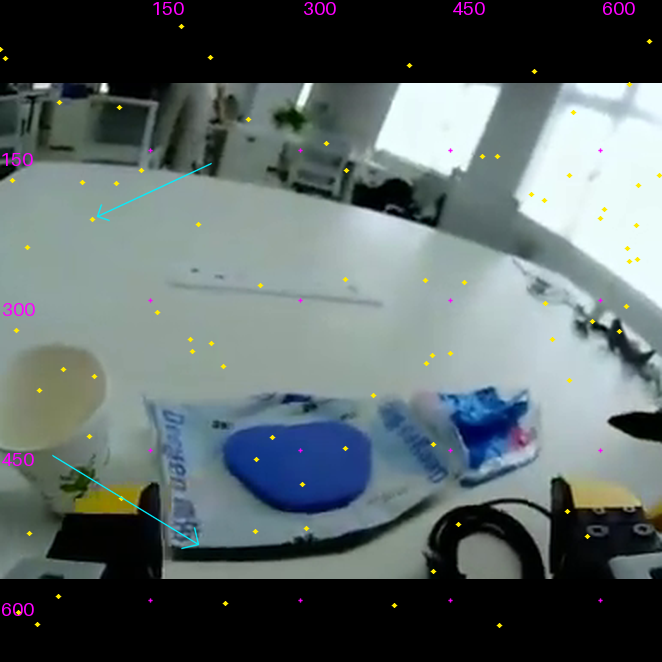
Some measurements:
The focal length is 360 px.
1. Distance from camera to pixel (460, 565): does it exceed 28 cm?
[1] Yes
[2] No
[2] No
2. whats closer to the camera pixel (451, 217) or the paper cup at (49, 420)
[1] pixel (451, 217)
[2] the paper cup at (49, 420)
[2] the paper cup at (49, 420)
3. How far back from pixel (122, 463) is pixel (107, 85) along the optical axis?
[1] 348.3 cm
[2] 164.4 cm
[2] 164.4 cm
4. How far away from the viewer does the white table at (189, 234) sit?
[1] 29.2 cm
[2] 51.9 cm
[2] 51.9 cm
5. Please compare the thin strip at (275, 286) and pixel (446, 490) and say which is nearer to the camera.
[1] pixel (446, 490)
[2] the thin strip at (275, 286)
[1] pixel (446, 490)
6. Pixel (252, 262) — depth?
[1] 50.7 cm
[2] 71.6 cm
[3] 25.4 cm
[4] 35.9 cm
[1] 50.7 cm
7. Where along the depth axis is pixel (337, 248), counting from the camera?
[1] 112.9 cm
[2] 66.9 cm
[2] 66.9 cm
